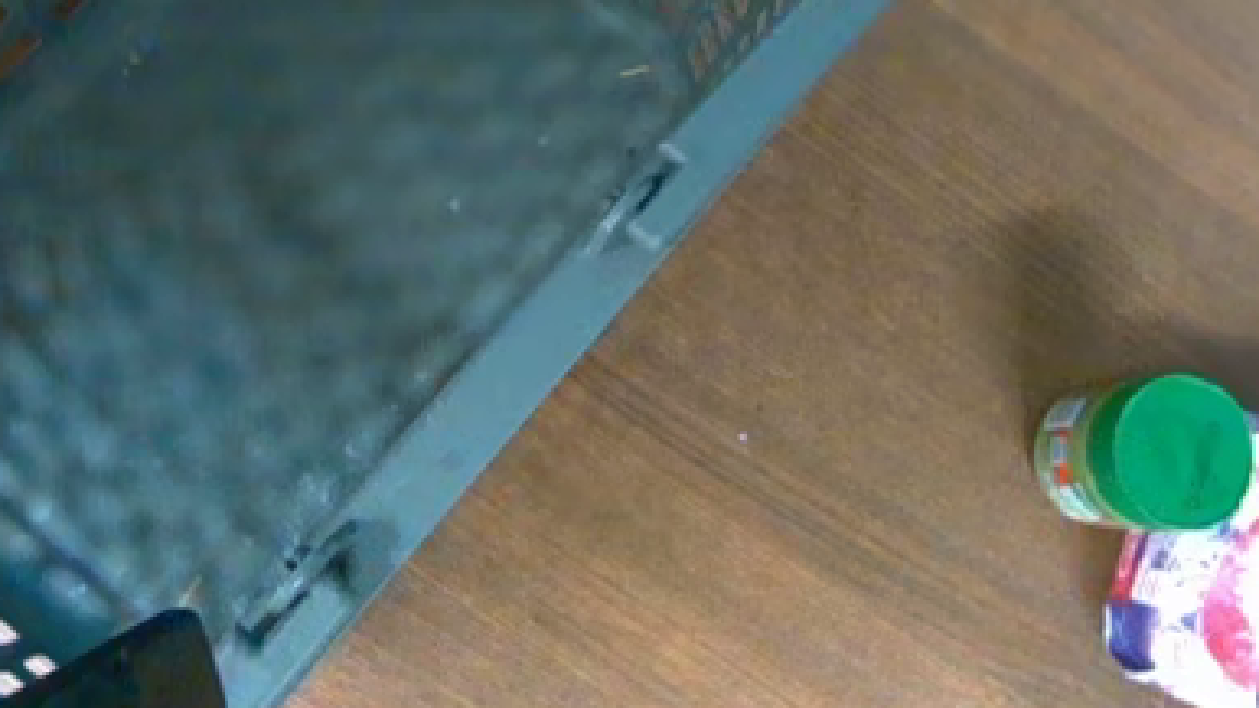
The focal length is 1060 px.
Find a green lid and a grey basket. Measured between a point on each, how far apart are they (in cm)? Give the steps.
Green lid: pixel (1172, 448), depth ~ 44.9 cm
Grey basket: pixel (272, 24), depth ~ 46.7 cm
Gap across the image ~ 43.3 cm
Depth gap = 46.7 - 44.9 = 1.8 cm
Total distance = sqrt(gap across the image**2 + depth gap**2) = sqrt(43.3**2 + 1.8**2) = 43.3 cm
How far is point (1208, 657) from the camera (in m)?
0.463
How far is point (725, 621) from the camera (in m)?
0.488
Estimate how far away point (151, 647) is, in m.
0.087
